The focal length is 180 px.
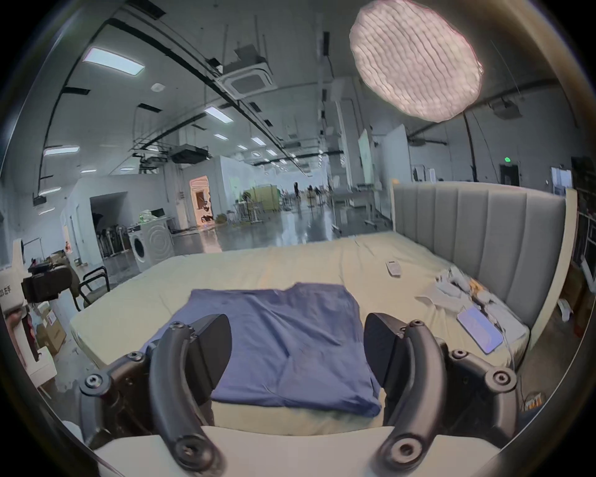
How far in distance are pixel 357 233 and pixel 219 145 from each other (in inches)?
282.89

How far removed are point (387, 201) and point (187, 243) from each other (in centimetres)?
541.6

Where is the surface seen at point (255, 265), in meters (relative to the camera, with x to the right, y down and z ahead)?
(-0.238, 0.149, 0.959)

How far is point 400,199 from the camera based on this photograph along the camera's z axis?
3.344 ft

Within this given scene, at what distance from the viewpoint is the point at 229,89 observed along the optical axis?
2.568 metres

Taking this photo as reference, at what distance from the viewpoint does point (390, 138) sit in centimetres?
268.1

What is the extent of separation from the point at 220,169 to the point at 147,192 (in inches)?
133.40

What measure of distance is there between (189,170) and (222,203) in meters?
2.405

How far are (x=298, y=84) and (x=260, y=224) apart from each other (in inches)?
213.36

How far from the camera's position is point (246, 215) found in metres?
6.414

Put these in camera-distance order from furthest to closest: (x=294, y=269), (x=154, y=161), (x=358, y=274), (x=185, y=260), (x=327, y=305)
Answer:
(x=154, y=161) → (x=185, y=260) → (x=294, y=269) → (x=358, y=274) → (x=327, y=305)

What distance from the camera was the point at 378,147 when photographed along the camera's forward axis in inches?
136.40

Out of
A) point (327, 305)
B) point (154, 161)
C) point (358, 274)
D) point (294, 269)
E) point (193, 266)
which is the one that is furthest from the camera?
point (154, 161)

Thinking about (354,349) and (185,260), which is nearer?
(354,349)

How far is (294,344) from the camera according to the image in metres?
0.380

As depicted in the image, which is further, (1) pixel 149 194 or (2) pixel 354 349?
(1) pixel 149 194

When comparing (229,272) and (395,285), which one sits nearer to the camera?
(395,285)

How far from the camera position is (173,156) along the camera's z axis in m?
5.405

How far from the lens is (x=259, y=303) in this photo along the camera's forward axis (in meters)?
0.571

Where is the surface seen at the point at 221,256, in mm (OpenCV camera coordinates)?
(-552, 129, 1195)

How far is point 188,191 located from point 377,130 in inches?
335.66

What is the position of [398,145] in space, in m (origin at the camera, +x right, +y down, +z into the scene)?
(1.713, -1.584, 2.422)

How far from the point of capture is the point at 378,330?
0.071 m
